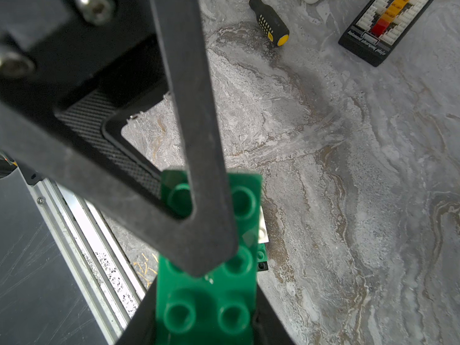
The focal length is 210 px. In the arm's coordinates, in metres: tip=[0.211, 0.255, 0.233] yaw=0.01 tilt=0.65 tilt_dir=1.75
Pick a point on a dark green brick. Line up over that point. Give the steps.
Dark green brick: pixel (208, 315)
Where the gripper would land: (206, 281)
Gap right in the picture ≈ 0.004 m
Gap up in the picture ≈ 0.000 m
Picture right, in the arm's axes = (cos(yaw), sin(yaw)) = (cos(0.01), sin(0.01)) = (1.000, 0.010)
Picture up, in the arm's axes = (-sin(yaw), cos(yaw)) = (-0.010, 1.000)
Move = gap right × picture right + gap up × picture up = 0.004 × (1.000, 0.010) + 0.000 × (-0.010, 1.000) = (0.004, 0.000) m
Target = tip + move = (0.211, 0.255) + (0.004, 0.000) = (0.215, 0.255) m
Length of the move = √(0.004² + 0.000²) = 0.004 m
Lined up before moving (within 0.02 m)? 0.004 < 0.02, so yes
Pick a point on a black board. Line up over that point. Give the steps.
Black board: pixel (367, 43)
Where the gripper would land: (206, 281)
Gap right in the picture ≈ 0.209 m
Gap up in the picture ≈ 0.247 m
Picture right, in the arm's axes = (cos(yaw), sin(yaw)) = (cos(0.01), sin(0.01)) = (1.000, 0.010)
Picture up, in the arm's axes = (-sin(yaw), cos(yaw)) = (-0.010, 1.000)
Move = gap right × picture right + gap up × picture up = 0.209 × (1.000, 0.010) + 0.247 × (-0.010, 1.000) = (0.207, 0.249) m
Target = tip + move = (0.211, 0.255) + (0.207, 0.249) = (0.418, 0.504) m
Length of the move = √(0.207² + 0.249²) = 0.324 m
Lined up before moving (within 0.02 m)? 0.324 ≥ 0.02, so no
